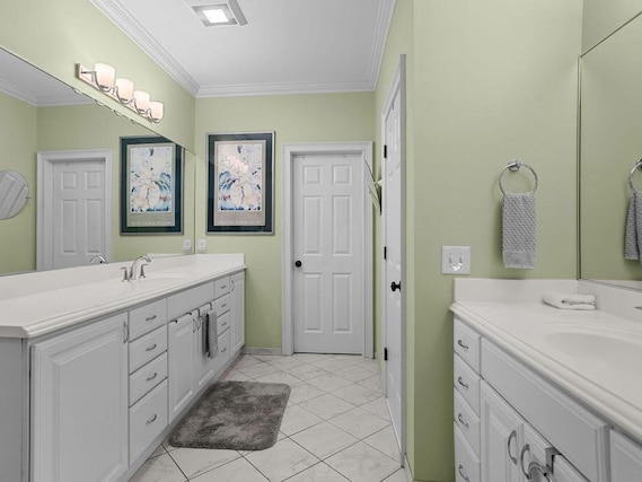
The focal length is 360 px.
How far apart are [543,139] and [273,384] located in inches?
96.3

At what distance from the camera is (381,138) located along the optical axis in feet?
9.29

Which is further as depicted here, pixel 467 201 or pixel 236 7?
pixel 236 7

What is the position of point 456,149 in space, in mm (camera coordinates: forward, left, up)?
(1583, -589, 399)

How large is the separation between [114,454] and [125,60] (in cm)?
249

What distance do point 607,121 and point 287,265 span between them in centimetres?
264

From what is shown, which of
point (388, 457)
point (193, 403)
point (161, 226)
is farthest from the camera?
point (161, 226)

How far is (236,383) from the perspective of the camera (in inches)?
113

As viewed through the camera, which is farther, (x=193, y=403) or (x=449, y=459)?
(x=193, y=403)

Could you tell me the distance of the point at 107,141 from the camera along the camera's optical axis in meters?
2.29

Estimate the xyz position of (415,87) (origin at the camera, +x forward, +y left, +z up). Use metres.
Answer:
(1.59, -0.42, 0.68)

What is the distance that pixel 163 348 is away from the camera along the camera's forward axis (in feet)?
6.44

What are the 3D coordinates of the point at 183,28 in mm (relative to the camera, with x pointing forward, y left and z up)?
(2556, 1002, 1540)

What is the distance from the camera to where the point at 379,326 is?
10.6 feet

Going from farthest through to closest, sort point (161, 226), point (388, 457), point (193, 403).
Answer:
1. point (161, 226)
2. point (193, 403)
3. point (388, 457)

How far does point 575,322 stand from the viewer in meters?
1.25

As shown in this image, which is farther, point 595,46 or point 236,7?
point 236,7

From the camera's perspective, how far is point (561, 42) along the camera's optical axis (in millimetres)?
1566

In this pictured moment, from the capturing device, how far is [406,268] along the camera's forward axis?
1792mm

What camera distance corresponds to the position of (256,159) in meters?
3.54

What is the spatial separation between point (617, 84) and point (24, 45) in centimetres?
262

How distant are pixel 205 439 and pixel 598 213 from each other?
2.27 m

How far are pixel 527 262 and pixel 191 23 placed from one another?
259 centimetres
